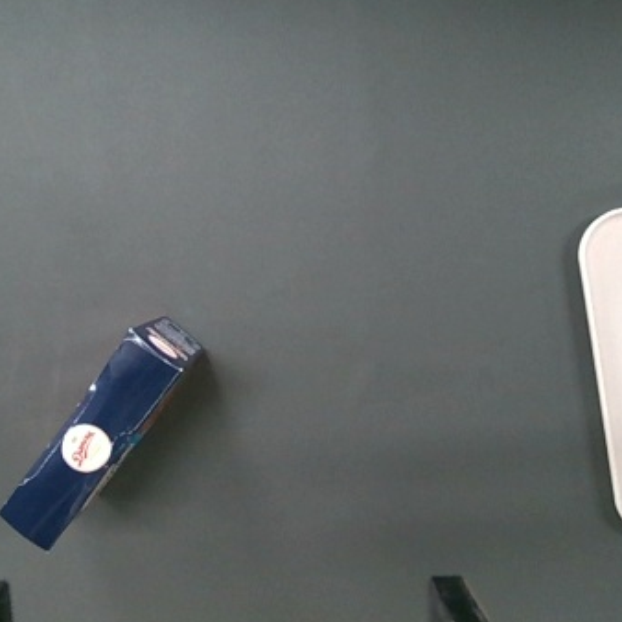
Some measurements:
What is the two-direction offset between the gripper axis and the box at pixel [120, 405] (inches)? 3.1 to the left; 1.2 down
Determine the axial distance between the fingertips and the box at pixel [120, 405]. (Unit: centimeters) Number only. 29.1
